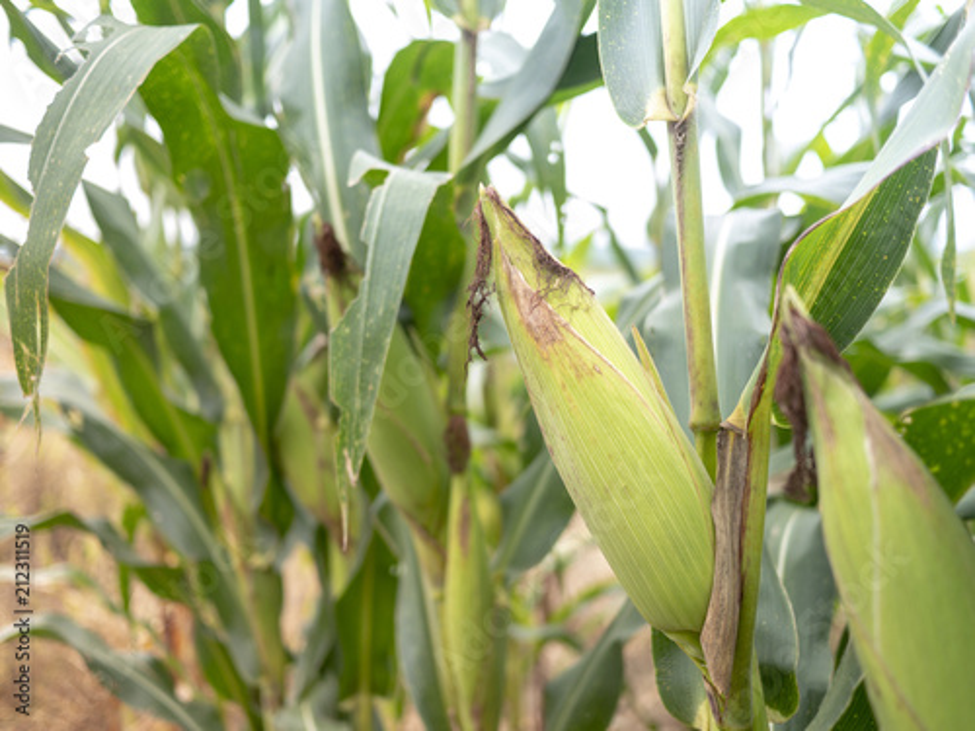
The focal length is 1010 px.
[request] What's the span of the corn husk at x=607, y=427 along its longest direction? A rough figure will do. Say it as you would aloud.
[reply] Twenty-two centimetres
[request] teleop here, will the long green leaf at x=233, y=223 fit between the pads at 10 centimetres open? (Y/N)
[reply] Y
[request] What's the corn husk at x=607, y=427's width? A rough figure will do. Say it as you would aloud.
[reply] Six centimetres
